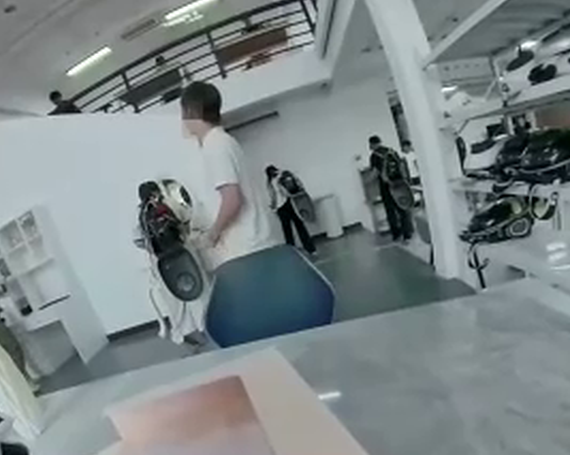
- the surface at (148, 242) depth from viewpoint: 253 centimeters.
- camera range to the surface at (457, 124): 211 centimeters.
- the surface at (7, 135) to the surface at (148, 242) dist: 270 centimeters.
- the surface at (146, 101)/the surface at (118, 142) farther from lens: The surface at (146, 101).
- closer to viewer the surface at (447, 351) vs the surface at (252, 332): The surface at (447, 351).
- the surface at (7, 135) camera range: 329 centimeters.
